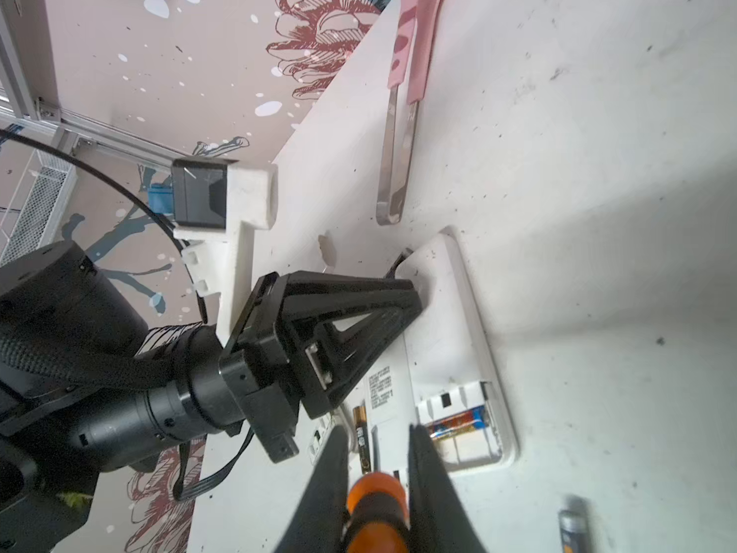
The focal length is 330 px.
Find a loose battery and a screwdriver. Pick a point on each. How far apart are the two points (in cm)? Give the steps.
Loose battery: at (360, 437), depth ≈ 24.8 cm
Screwdriver: at (377, 504), depth ≈ 6.5 cm
Difference in the image plane ≈ 8.5 cm
Depth difference = 24.8 - 6.5 = 18.3 cm
Total distance = √(difference in the image plane² + depth difference²) = √(8.5² + 18.3²) = 20.2 cm
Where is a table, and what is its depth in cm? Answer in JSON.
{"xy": [652, 217], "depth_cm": 13.9}
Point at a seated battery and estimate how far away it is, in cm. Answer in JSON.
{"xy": [459, 417], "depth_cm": 17.4}
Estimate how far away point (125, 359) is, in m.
0.17
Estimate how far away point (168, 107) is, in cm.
64.7
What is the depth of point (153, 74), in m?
0.58
